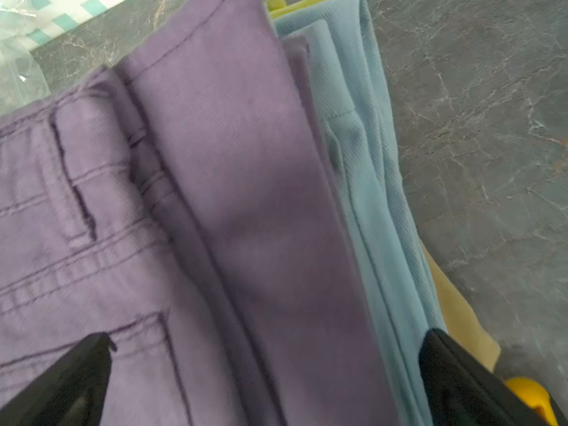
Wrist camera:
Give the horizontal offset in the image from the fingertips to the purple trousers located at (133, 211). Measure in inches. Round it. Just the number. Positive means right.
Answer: -2
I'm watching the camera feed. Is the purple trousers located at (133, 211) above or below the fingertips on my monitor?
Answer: Above.
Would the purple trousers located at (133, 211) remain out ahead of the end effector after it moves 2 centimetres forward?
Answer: Yep.
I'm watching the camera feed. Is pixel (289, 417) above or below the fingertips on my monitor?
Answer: Below.
